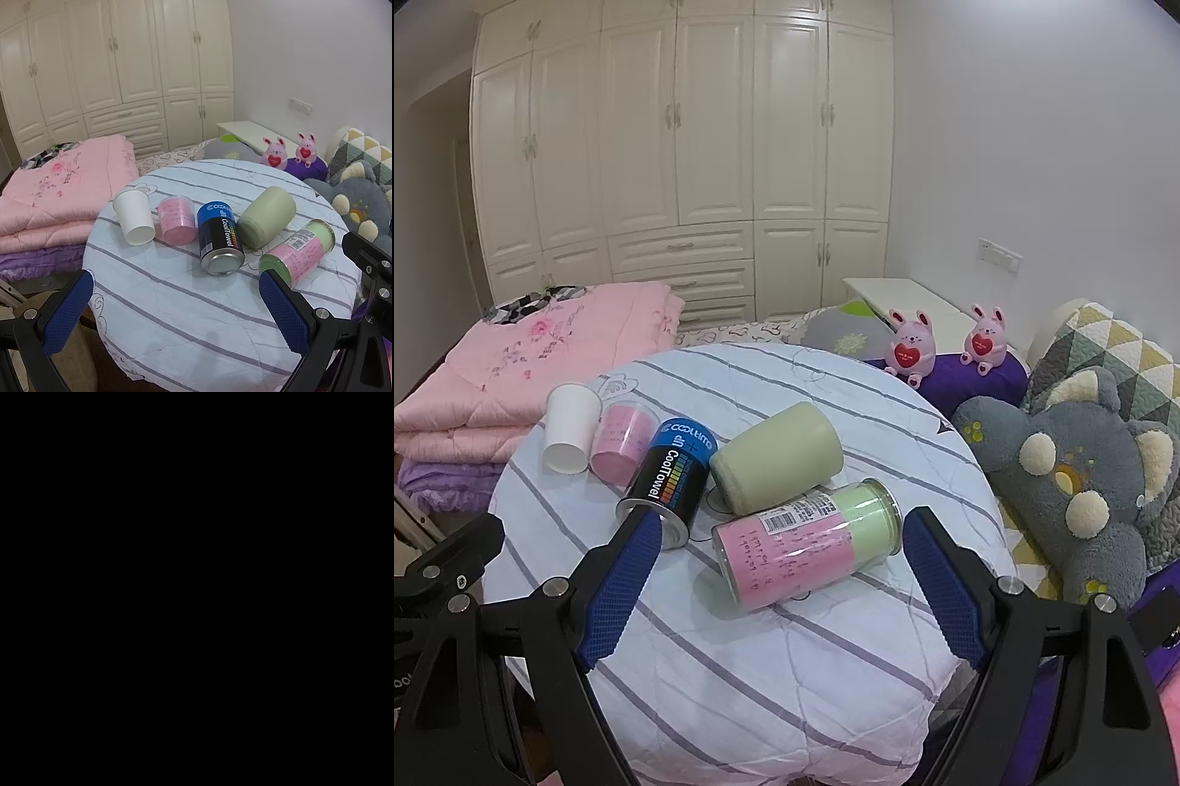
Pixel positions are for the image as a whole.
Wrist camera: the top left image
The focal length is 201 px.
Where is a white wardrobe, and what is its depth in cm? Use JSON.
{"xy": [114, 70], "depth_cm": 141.2}
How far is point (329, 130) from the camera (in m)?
0.917
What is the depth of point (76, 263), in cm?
83.8
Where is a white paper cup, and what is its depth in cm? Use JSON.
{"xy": [134, 217], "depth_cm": 33.0}
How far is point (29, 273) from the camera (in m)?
0.793
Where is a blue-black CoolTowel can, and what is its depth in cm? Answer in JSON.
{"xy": [220, 238], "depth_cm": 26.7}
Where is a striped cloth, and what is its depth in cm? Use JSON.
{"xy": [179, 324], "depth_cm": 23.2}
